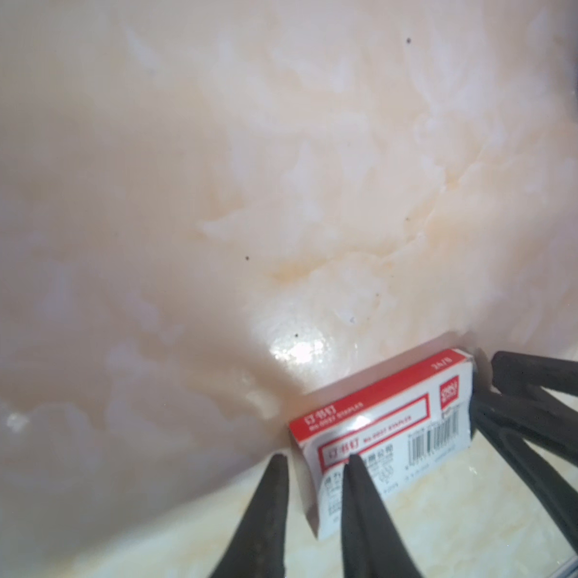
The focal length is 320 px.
Please find the distance between the red-and-white box @ (401,422) and the gripper's fingertips.
A) 5 cm B) 4 cm

B)

